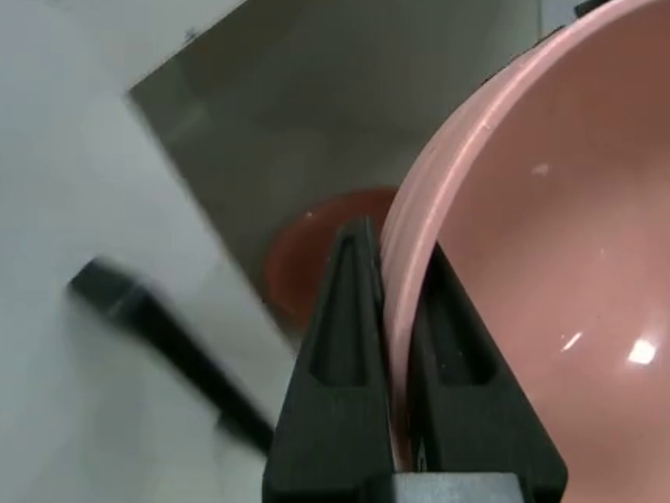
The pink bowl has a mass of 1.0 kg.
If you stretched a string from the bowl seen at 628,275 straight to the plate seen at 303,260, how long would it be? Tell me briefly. Roughly 343 millimetres in a straight line.
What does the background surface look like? It is a plain, pale surface with a darker grey area that has straight edges.
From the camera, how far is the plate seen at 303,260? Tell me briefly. I'd say 486 millimetres.
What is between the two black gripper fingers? The rim of a pink bowl.
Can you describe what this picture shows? A black gripper is at the edge of a shiny pink dish, with a blurry reddish round object, a grey area and a black bar-like object behind it.
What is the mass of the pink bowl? 1.0 kg
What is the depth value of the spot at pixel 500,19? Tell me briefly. 454 millimetres, roughly.
